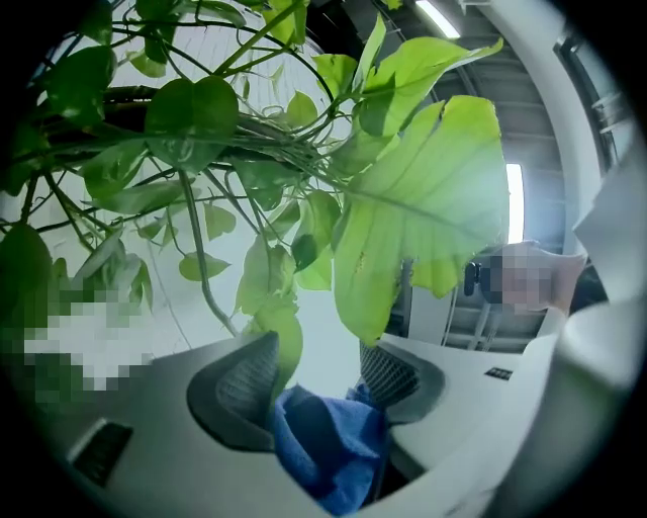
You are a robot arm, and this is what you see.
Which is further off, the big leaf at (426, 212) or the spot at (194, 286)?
The spot at (194, 286)

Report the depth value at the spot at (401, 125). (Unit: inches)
Around 4.5 inches

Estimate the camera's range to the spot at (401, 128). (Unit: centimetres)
Around 11.5 centimetres

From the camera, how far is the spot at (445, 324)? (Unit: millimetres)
Around 1706 millimetres

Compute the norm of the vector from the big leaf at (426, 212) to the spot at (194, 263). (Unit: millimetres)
Around 324 millimetres

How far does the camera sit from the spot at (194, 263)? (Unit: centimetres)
Around 22.1 centimetres

